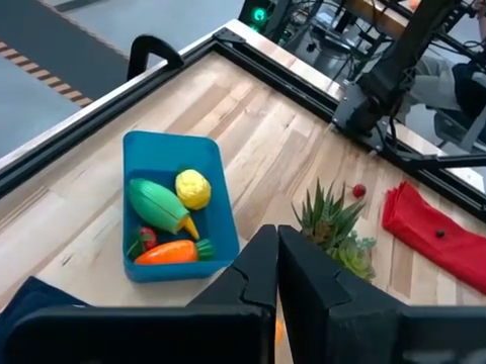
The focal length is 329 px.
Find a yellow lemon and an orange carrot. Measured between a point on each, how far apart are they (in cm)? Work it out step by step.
Yellow lemon: pixel (194, 189), depth ≈ 42.6 cm
Orange carrot: pixel (169, 252), depth ≈ 37.1 cm
Gap across the image ≈ 7.3 cm
Depth gap = 42.6 − 37.1 = 5.5 cm
Straight-line distance = √(gap across the image² + depth gap²) = √(7.3² + 5.5²) = 9.1 cm
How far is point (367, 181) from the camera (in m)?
0.651
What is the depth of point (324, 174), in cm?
61.6
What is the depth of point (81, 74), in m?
1.748
